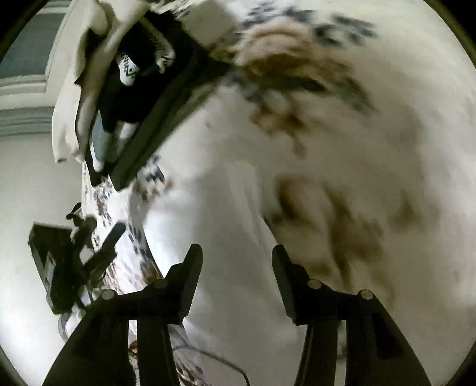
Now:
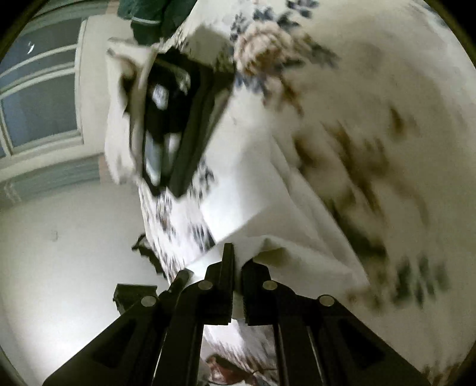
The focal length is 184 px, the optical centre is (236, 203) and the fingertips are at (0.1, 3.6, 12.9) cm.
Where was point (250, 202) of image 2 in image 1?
[204, 233]
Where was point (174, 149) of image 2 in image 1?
[127, 136]
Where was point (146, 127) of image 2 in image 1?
[99, 104]
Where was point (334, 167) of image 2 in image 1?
[317, 230]
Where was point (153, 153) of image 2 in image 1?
[101, 137]
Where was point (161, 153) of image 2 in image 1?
[111, 138]
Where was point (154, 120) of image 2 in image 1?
[110, 100]
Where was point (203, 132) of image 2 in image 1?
[165, 127]
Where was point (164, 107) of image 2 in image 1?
[129, 82]
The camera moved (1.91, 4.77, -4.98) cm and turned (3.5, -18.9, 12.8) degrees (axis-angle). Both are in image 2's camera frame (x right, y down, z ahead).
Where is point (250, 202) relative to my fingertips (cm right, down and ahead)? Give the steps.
In image 1: (204, 233)
Lens distortion: small
With the camera's turn undone = (204, 233) rotated by (-3.5, 18.9, -12.8) degrees = (274, 244)
Disparity in y = 244 - 202 = 42 px
Pixels from centre = 244 - 203 = 41 px
Depth = (focal length * move down - pixels from centre * move ahead) / disparity = (184 * 4.77 - 41 * (-4.98)) / 42 = (877.68 - (-204.18)) / 42 = 1081.86 / 42 = 25.8 cm
Right of the camera = (x - centre x) * depth / focal length = (250 - 236) * 25.8 / 184 = 2.0 cm
Down from the camera = (y - centre y) * depth / focal length = (202 - 203) * 25.8 / 184 = -0.1 cm
Offset = (right, down, depth) - fingertips = (2.0, -0.1, 25.8) - (0.1, 3.6, 12.9) = (1.9, -3.7, 12.9) cm
Would the fingertips close on that exact spot? no
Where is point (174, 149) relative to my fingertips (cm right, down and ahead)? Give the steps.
In image 1: (127, 136)
Lens distortion: noticeable, but triangulation still works here
With the camera's turn undone = (127, 136) rotated by (-3.5, 18.9, -12.8) degrees = (190, 172)
Disparity in y = 172 - 149 = 23 px
Pixels from centre = 172 - 203 = -31 px
Depth = (focal length * move down - pixels from centre * move ahead) / disparity = (184 * 4.77 - (-31) * (-4.98)) / 23 = (877.68 - 154.38) / 23 = 723.3 / 23 = 31.4 cm
Right of the camera: about -11.3 cm
Down from the camera: about -10.0 cm
Offset = (right, down, depth) - fingertips = (-11.3, -10.0, 31.4) - (0.1, 3.6, 12.9) = (-11.4, -13.6, 18.5) cm
Would the fingertips close on that exact spot? no
